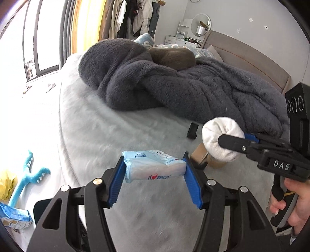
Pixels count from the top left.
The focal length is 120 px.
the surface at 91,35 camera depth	111.7cm
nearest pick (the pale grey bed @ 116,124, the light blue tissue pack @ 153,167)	The light blue tissue pack
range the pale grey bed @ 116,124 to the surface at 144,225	19.9cm
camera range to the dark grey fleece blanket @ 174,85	25.9cm
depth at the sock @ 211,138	14.6cm
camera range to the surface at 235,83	35.6cm
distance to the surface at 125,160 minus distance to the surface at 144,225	-2.2cm
